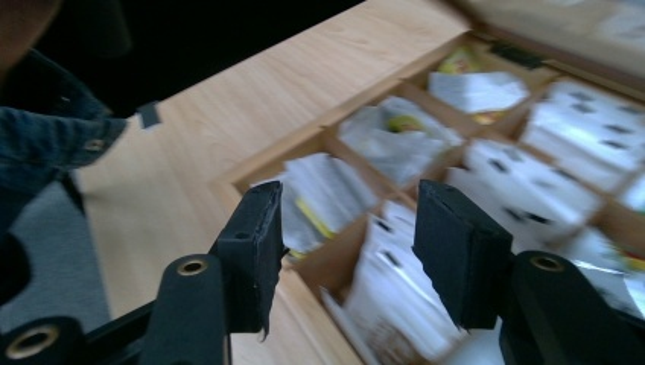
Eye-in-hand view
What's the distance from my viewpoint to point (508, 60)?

Approximately 9.0 inches.

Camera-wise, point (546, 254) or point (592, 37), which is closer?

Point (546, 254).

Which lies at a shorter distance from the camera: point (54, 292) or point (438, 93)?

Point (438, 93).

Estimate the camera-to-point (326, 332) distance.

Approximately 5.4 inches.

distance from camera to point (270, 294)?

Approximately 3.3 inches.

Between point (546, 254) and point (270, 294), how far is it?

Approximately 2.5 inches.

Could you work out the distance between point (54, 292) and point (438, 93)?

Approximately 28.3 inches.

